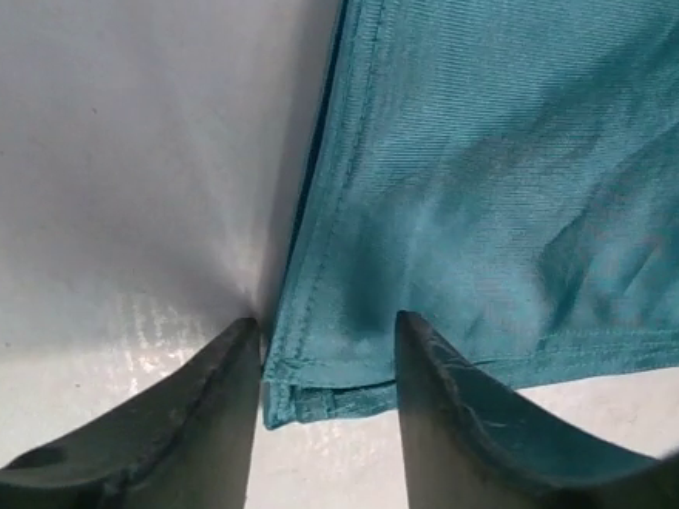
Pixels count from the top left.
### Along the approach direction, how far must the gripper still advance to reach the cloth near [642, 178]? Measure in millimeters. Format: JSON
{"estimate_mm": 37}

### How far across, left or right, is the cloth from the jaws? Measure in millimeters. Format: JSON Use signs: + is right.
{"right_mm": 81}

